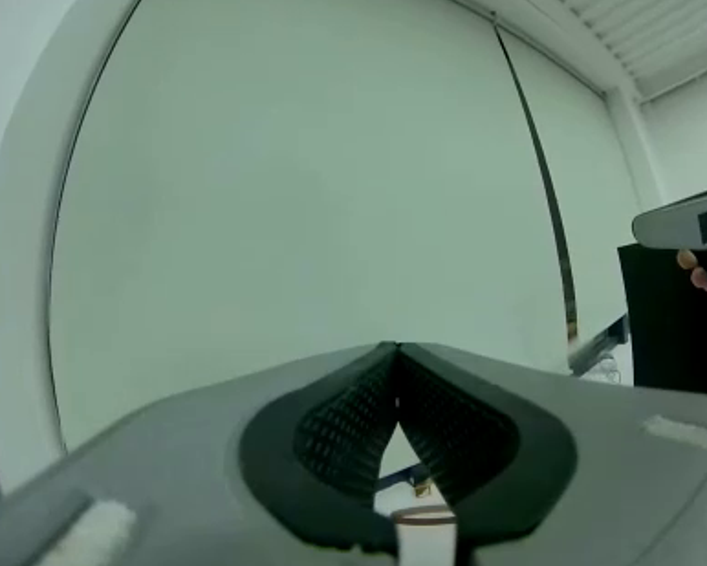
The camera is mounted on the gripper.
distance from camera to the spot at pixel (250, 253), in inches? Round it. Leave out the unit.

24

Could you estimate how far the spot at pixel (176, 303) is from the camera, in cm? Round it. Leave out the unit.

57

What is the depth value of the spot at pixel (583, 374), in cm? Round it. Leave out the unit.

124

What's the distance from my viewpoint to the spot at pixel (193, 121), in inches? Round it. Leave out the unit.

22

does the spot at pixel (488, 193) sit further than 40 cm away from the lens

yes

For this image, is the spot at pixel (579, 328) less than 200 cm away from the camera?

yes

